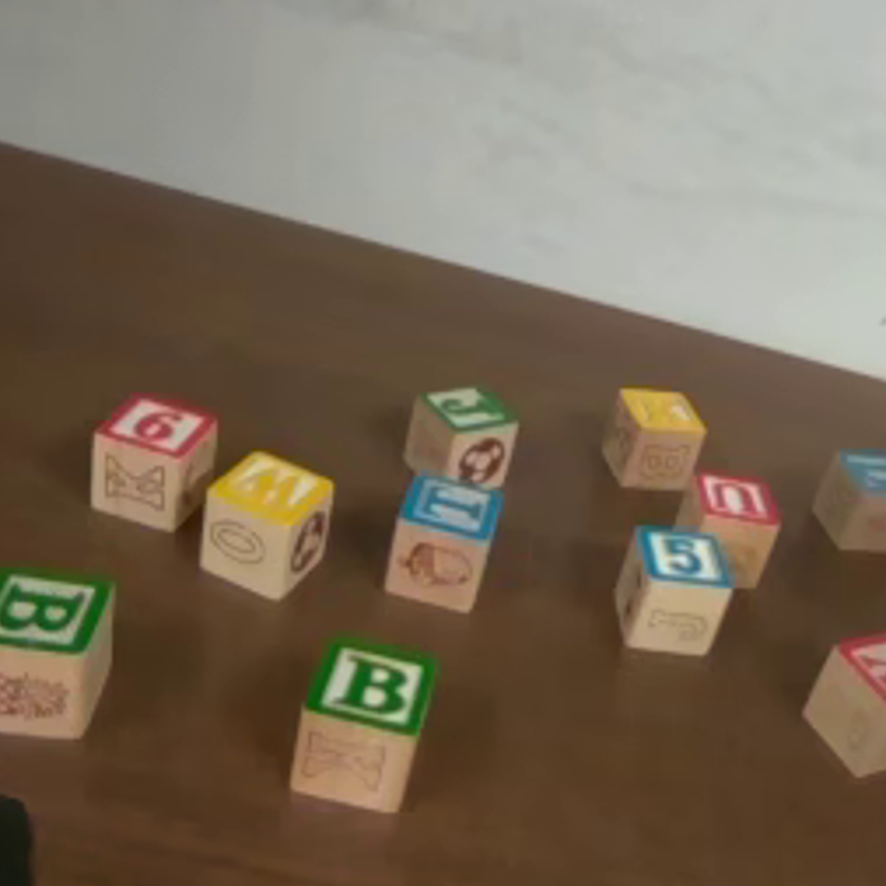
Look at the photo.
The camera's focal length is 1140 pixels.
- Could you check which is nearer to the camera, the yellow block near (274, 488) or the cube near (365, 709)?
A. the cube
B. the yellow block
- A. the cube
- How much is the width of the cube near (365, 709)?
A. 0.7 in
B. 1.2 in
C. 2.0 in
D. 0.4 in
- B. 1.2 in
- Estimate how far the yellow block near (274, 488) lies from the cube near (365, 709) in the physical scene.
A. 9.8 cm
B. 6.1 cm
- A. 9.8 cm
